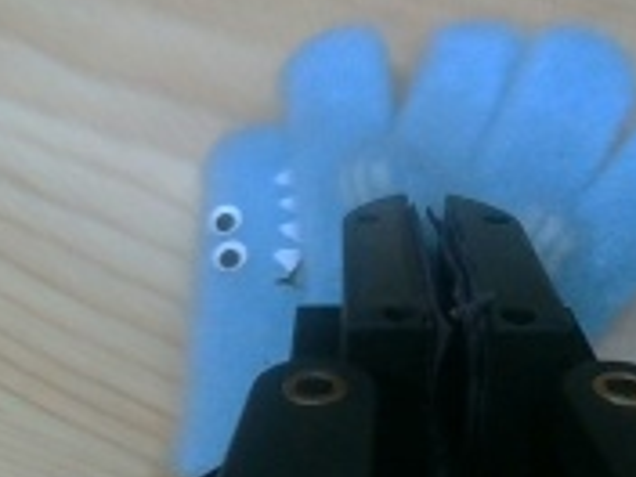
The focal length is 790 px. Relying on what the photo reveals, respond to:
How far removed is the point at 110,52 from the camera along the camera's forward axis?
6.56 inches

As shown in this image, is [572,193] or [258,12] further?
[258,12]

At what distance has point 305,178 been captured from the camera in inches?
4.78

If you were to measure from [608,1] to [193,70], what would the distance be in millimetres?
90

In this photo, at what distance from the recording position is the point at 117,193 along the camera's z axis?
0.498ft

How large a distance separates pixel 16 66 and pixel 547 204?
114 millimetres

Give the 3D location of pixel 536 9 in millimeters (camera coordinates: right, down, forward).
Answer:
(47, -49, 167)

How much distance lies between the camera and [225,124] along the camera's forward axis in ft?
0.516

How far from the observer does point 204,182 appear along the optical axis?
0.151m

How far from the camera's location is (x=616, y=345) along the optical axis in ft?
0.409

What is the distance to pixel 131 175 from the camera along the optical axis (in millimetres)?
154

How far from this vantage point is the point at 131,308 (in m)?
0.141

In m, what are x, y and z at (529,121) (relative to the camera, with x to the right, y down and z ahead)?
(0.033, -0.018, 0.121)

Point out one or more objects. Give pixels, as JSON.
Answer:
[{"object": "eyed glove", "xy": [522, 106]}]

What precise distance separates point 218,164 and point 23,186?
38mm

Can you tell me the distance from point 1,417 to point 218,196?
0.053 m
